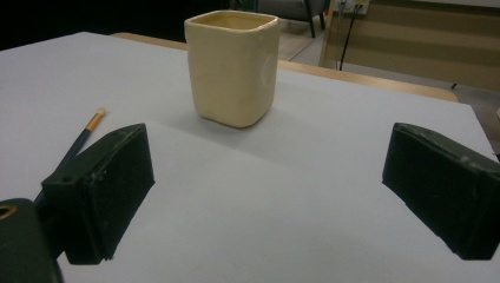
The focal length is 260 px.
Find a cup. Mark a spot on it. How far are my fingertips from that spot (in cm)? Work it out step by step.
Where the fingertips would meet: pixel (269, 161), depth: about 11.2 cm
Cup: pixel (232, 67), depth: about 25.3 cm
Forward = object depth - fingertip depth = 25.3 - 11.2 = 14.1 cm
Right of the fingertips: about -2.5 cm
Down from the fingertips: about -8.2 cm
Total distance = sqrt(forward^2 + right^2 + down^2) = sqrt(14.1^2 + (-2.5)^2 + (-8.2)^2) = 16.5 cm
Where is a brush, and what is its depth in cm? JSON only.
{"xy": [79, 142], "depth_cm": 26.6}
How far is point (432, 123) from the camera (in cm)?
31.5
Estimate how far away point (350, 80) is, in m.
0.459
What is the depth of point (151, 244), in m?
0.181
